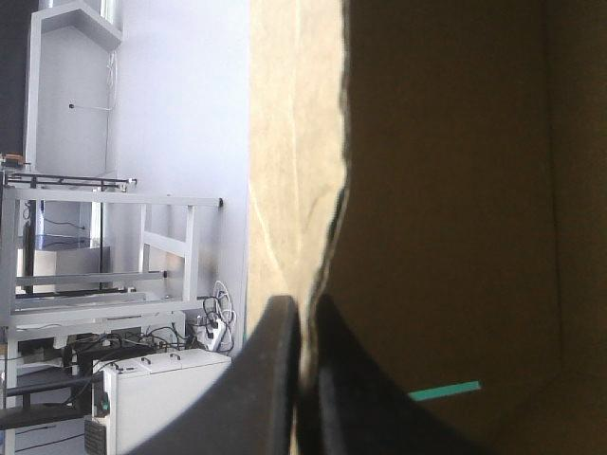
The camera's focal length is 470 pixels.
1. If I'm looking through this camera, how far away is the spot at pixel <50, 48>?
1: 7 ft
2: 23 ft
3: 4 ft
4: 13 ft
4
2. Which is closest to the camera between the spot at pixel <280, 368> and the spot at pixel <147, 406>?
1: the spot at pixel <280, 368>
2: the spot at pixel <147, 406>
1
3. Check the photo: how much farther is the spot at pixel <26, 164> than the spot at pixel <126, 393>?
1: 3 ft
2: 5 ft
2
